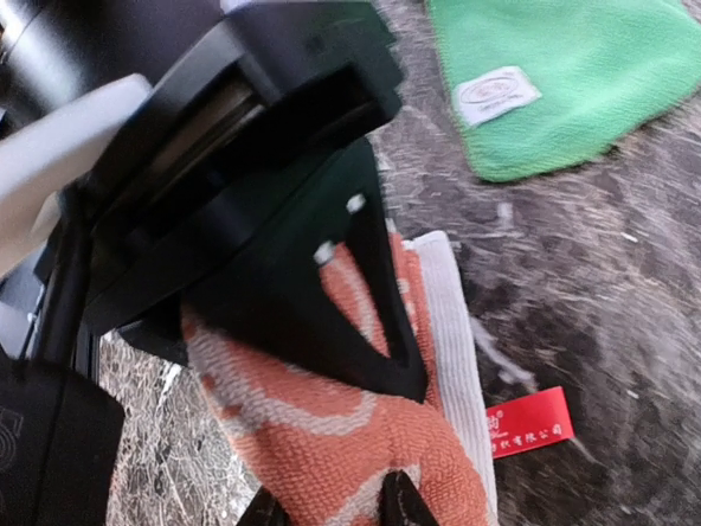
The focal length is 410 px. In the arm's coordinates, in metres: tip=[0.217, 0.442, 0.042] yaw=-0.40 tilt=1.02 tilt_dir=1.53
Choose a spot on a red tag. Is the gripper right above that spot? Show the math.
Red tag: pixel (529, 430)
Going straight down, the gripper lands at: (335, 491)
Error right in the picture ~ 0.047 m
Error up in the picture ~ 0.013 m
Picture right, in the arm's axes = (cos(yaw), sin(yaw)) = (cos(-0.40), sin(-0.40)) = (0.921, -0.389)
Picture up, in the arm's axes = (-sin(yaw), cos(yaw)) = (0.389, 0.921)
Move = error right * picture right + error up * picture up = 0.047 * (0.921, -0.389) + 0.013 * (0.389, 0.921) = (0.048, -0.006) m
Goal = tip + move = (0.217, 0.442) + (0.048, -0.006) = (0.265, 0.436) m
Distance to move = sqrt(0.048**2 + (-0.006)**2) = 0.048 m
Lined up (within 0.02 m)? 0.048 >= 0.02, so no
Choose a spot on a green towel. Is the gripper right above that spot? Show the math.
Green towel: pixel (571, 83)
Going straight down, the gripper lands at: (335, 491)
Error right in the picture ~ 0.097 m
Error up in the picture ~ 0.137 m
Picture right, in the arm's axes = (cos(yaw), sin(yaw)) = (cos(-0.40), sin(-0.40)) = (0.921, -0.389)
Picture up, in the arm's axes = (-sin(yaw), cos(yaw)) = (0.389, 0.921)
Move = error right * picture right + error up * picture up = 0.097 * (0.921, -0.389) + 0.137 * (0.389, 0.921) = (0.143, 0.088) m
Goal = tip + move = (0.217, 0.442) + (0.143, 0.088) = (0.360, 0.530) m
Distance to move = sqrt(0.143**2 + 0.088**2) = 0.168 m
Lined up (within 0.02 m)? 0.168 >= 0.02, so no
